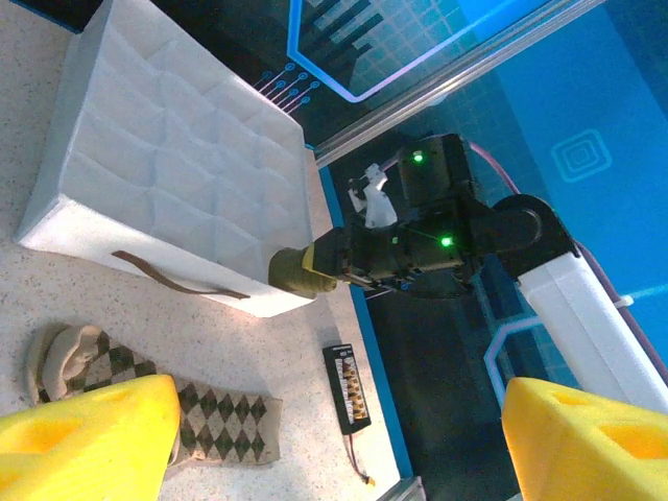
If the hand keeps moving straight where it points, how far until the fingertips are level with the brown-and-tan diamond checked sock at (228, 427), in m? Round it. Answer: 0.26 m
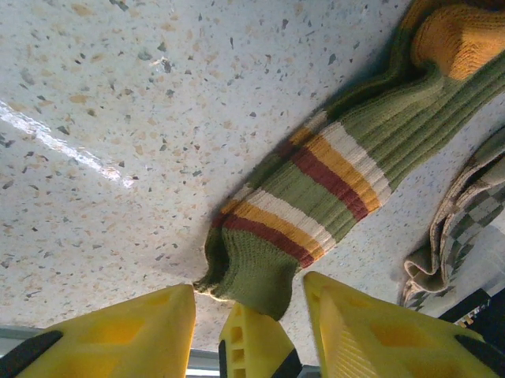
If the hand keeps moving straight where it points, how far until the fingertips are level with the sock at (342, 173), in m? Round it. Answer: 0.08 m
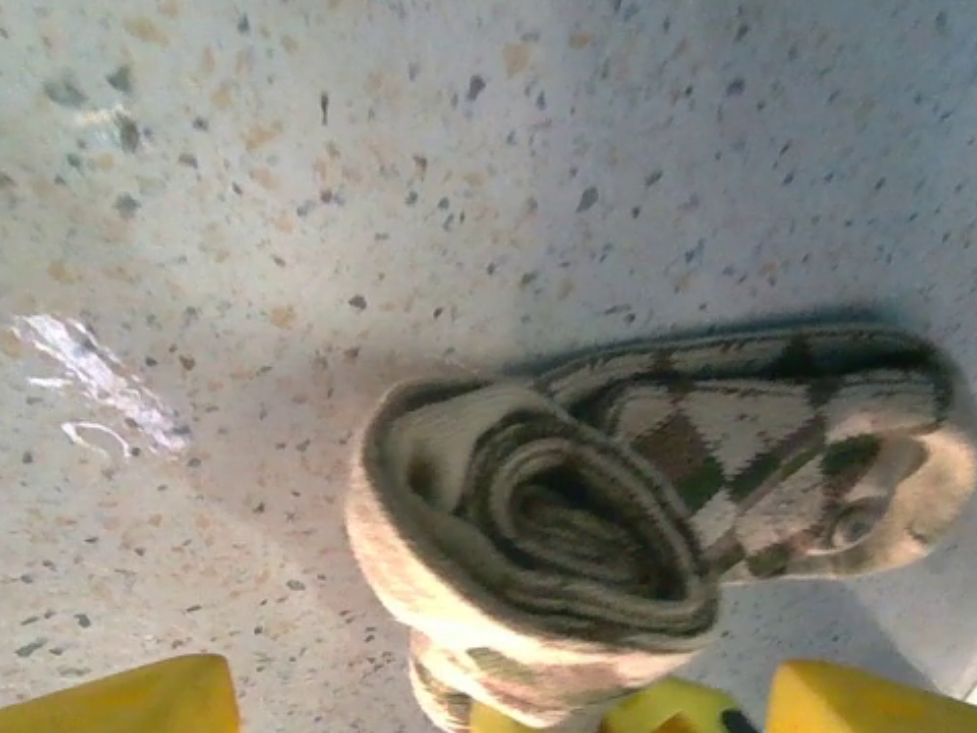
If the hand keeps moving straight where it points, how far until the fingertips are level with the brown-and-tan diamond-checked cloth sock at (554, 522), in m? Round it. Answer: 0.04 m
